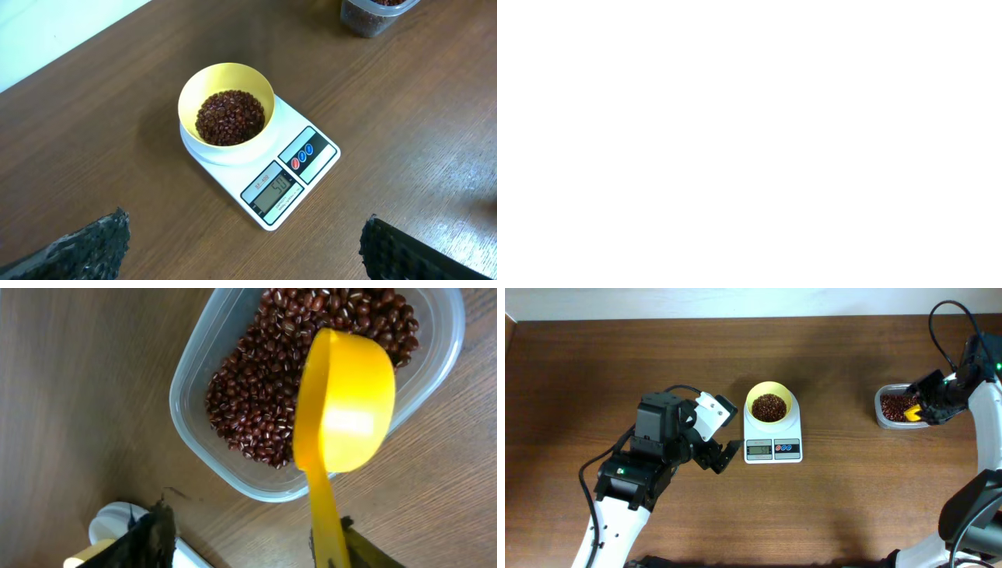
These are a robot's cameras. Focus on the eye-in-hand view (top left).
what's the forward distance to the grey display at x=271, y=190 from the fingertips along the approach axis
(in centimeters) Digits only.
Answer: 19.7
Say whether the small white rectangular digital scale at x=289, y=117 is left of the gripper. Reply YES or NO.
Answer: NO.
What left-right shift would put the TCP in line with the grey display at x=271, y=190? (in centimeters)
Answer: right by 3.1
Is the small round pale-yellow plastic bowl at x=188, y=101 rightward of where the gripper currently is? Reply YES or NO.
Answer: NO.
